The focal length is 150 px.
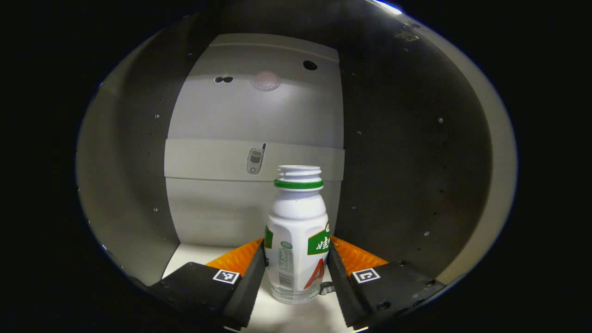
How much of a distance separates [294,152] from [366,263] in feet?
0.721

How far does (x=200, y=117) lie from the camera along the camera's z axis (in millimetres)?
208

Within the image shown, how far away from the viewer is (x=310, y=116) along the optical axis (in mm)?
268

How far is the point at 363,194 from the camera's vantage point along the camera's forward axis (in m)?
0.241

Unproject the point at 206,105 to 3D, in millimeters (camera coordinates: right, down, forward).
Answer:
(-158, -130, 208)

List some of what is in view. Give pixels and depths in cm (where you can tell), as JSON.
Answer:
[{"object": "pale cabinet shelf", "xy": [194, 253], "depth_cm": 19.6}, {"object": "green neck ring", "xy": [299, 184]}]

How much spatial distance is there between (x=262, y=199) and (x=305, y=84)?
0.271m

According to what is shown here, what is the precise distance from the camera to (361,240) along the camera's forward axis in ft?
0.749

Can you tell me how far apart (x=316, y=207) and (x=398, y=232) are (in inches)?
6.48

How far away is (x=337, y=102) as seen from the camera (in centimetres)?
28.6

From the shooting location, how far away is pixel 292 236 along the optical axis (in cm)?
9.1

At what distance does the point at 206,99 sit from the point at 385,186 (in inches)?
13.68

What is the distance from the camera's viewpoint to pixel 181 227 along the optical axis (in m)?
0.211

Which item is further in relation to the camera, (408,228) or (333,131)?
(333,131)

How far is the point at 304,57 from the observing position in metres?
0.256

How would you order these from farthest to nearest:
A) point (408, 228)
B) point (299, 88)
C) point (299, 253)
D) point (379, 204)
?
point (299, 88) > point (379, 204) > point (408, 228) > point (299, 253)

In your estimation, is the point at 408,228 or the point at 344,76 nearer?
the point at 408,228

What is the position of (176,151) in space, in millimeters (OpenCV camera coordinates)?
(-205, -36, 198)
